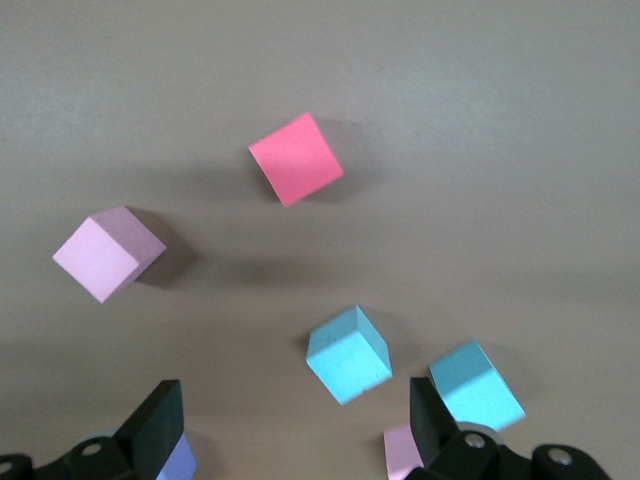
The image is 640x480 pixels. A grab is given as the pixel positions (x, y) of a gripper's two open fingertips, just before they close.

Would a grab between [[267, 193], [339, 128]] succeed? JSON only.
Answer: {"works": true}

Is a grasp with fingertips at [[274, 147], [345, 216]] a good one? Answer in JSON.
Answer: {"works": false, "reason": "finger_hits_object"}

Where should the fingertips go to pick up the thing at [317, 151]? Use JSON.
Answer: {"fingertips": [[263, 181], [339, 136]]}

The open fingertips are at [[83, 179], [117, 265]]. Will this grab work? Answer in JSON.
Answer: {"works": false, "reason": "finger_hits_object"}

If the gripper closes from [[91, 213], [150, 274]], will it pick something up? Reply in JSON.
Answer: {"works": true}

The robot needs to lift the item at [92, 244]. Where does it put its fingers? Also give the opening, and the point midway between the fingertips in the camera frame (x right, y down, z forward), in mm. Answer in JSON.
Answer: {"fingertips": [[101, 207], [125, 292]], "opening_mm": 90, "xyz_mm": [-211, 10, 389]}

